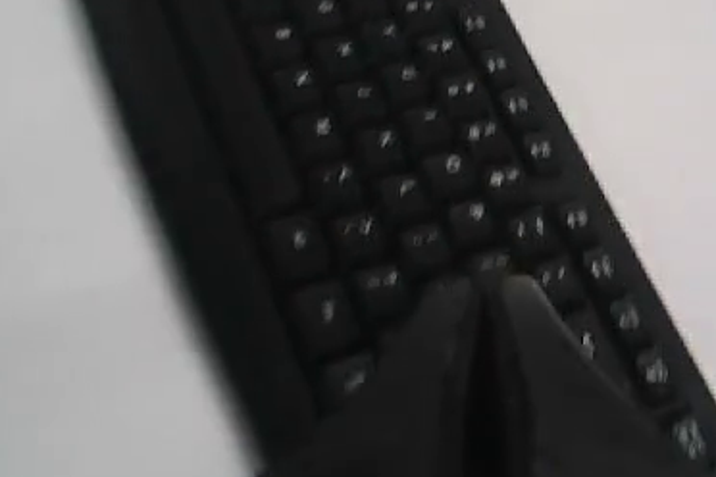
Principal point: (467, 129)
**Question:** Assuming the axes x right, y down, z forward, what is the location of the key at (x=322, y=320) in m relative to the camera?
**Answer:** (-0.042, 0.054, 0.270)

